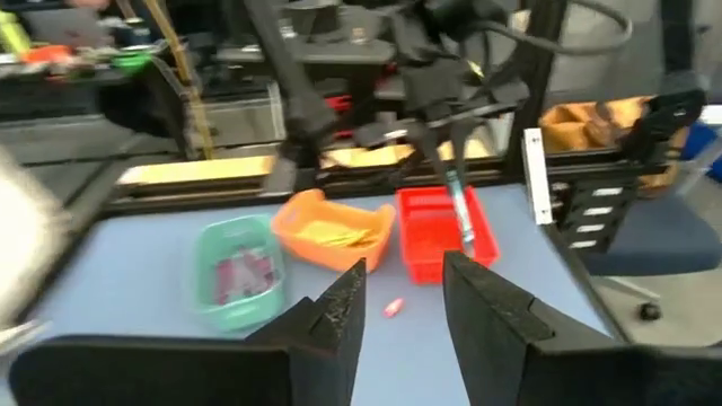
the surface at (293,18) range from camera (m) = 0.925
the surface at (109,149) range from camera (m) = 2.607
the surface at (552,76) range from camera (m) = 0.522
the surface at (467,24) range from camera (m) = 0.353
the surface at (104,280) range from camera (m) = 0.513
